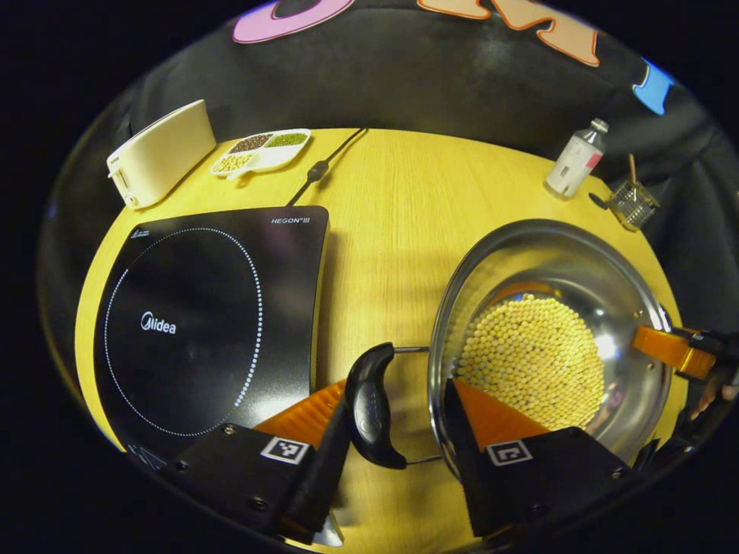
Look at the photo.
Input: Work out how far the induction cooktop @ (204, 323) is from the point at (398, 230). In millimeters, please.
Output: 205 mm
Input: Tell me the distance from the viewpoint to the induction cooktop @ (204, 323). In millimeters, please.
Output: 148 mm
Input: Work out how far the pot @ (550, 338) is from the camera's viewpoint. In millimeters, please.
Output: 171 mm
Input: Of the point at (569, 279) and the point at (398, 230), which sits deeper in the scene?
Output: the point at (398, 230)
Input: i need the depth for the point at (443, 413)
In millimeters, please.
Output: 103 mm
